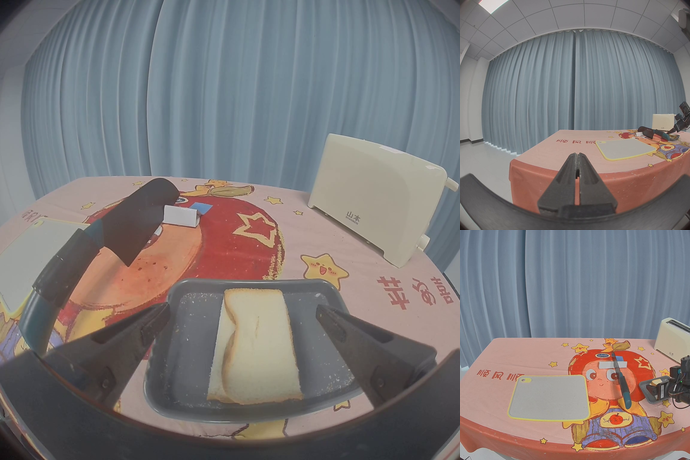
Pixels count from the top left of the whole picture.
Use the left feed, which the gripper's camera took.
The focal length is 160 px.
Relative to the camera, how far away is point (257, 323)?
0.311ft

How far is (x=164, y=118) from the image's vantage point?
79.0 centimetres

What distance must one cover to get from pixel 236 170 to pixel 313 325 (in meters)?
0.900

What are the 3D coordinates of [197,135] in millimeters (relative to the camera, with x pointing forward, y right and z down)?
(851, -203, -570)

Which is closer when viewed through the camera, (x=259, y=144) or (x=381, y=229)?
(x=381, y=229)

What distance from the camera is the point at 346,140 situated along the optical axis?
7.90 inches

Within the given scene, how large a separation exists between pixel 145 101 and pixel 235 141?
644 millimetres

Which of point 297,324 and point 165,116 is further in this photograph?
point 165,116

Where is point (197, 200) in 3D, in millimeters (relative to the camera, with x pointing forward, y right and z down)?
(317, -68, -60)

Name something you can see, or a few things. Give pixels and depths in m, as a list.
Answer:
- bread (255,353): 0.078 m
- grey plate (188,359): 0.087 m

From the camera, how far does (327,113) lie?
60.1 cm

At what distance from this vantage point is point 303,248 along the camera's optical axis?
19.7 cm

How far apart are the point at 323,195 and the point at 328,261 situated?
0.514 feet

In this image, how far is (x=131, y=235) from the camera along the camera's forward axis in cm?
16.6

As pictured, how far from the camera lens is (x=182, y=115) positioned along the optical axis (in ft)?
2.496

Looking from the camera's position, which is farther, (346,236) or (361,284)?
(346,236)

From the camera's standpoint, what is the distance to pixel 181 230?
227 millimetres

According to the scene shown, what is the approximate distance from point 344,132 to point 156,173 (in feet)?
3.948
